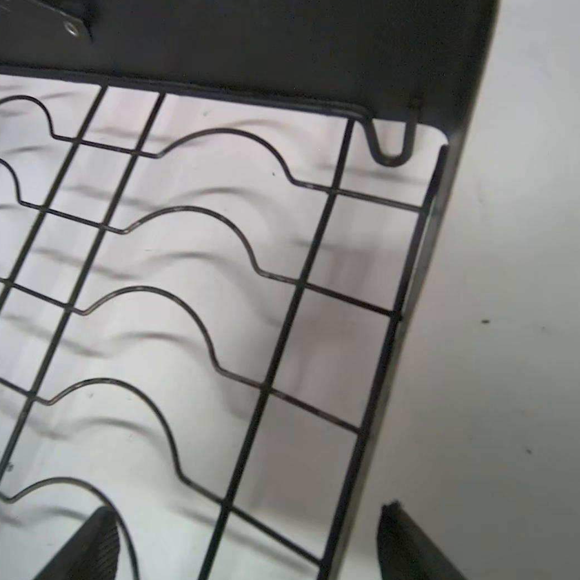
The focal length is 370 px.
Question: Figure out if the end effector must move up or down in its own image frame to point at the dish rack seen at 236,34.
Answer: Camera frame says up.

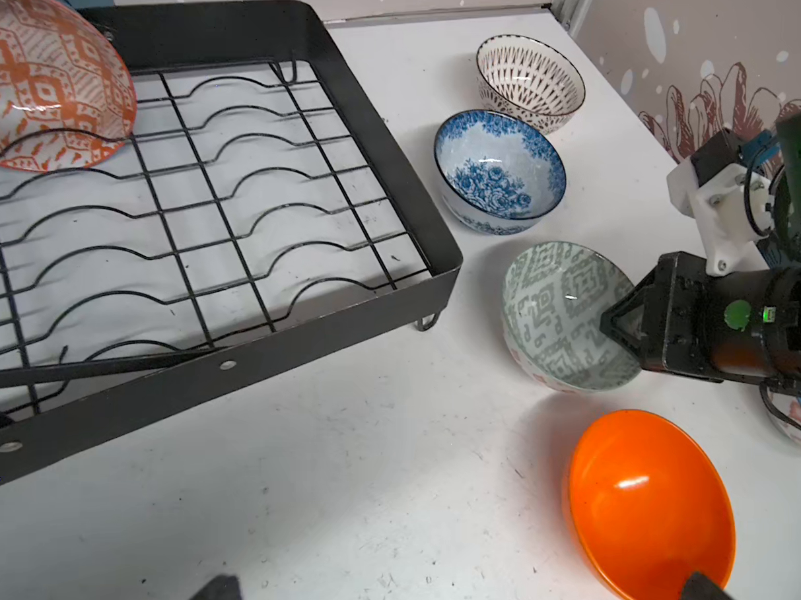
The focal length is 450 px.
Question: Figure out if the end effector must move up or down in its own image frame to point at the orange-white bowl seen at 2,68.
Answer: Camera frame says up.

